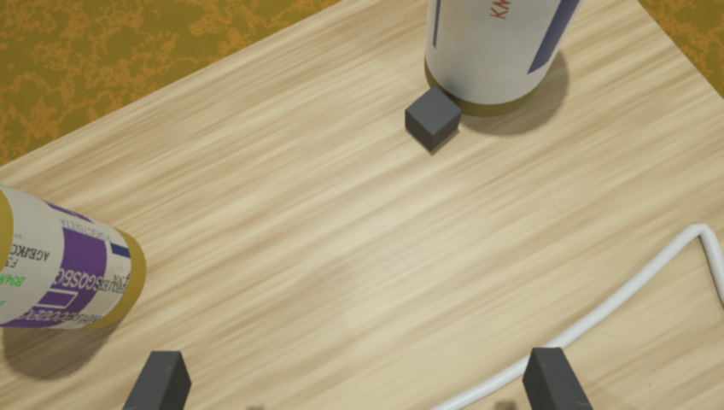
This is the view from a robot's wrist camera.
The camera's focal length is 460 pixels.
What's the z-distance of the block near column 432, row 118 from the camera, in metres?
Around 0.236 m.
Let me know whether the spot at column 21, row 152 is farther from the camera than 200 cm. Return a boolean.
False
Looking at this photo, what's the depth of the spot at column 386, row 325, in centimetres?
23.0 cm.
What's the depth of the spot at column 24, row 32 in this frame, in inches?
52.7 in from the camera.
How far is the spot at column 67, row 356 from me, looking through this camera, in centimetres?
The depth is 24.0 cm.
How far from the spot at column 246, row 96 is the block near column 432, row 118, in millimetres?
Straight line: 115 mm.
